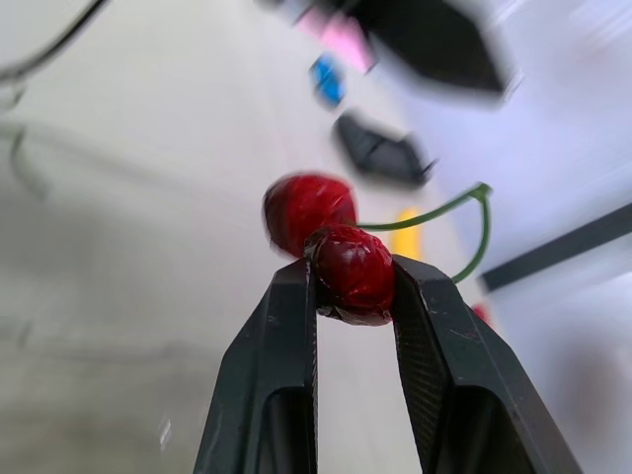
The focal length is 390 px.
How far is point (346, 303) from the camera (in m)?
0.087
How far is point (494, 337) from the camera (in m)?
0.064
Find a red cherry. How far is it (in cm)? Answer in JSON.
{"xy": [352, 262], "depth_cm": 8.7}
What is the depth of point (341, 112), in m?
0.627
